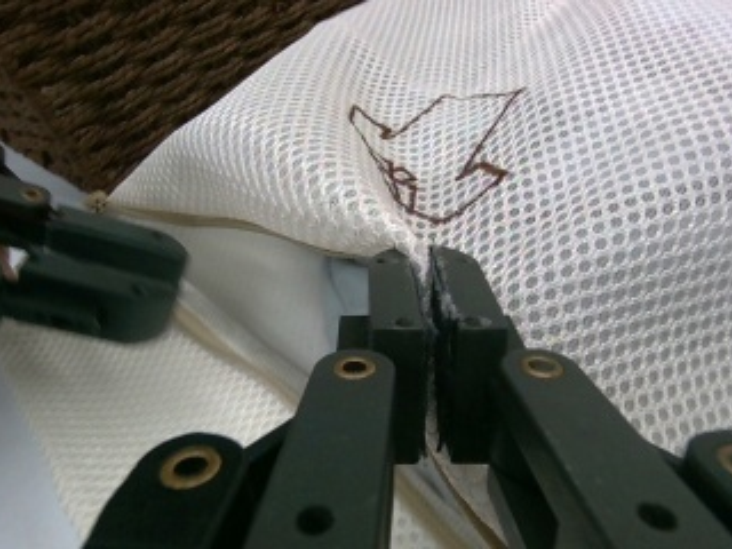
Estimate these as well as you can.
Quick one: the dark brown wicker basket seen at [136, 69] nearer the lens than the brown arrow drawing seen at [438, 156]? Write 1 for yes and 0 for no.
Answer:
0
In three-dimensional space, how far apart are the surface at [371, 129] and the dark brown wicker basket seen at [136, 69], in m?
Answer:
Approx. 0.139m.
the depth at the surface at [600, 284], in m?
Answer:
Approx. 0.106m.
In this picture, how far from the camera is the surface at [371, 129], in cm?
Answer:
Approx. 17.0cm.
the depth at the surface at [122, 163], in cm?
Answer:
Approx. 25.3cm.
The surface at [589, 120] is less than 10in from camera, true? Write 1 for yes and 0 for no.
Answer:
1
